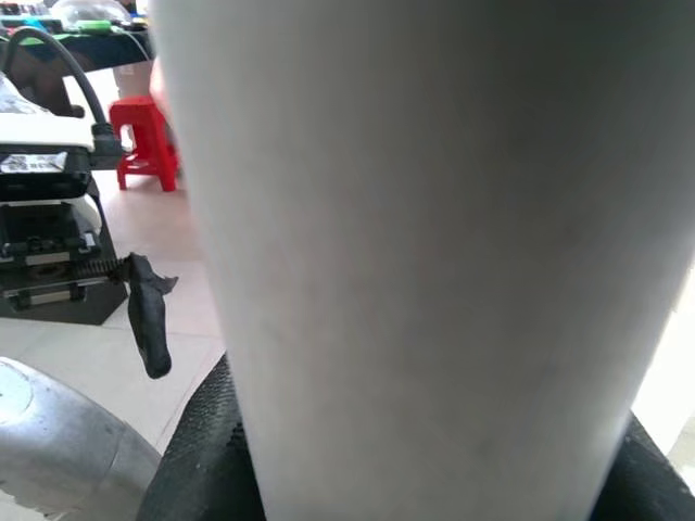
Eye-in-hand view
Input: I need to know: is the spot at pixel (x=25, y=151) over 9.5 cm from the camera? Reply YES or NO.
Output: YES
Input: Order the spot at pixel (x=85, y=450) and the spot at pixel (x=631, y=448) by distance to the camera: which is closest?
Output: the spot at pixel (x=631, y=448)
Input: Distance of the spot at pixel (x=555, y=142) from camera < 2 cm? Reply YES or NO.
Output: NO
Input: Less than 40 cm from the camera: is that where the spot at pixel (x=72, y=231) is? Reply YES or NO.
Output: YES
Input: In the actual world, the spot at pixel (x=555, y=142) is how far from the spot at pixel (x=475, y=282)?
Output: approximately 1.6 cm
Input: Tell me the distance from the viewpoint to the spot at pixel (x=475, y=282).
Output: approximately 4.6 cm
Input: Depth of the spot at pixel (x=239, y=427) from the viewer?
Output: approximately 6.4 cm
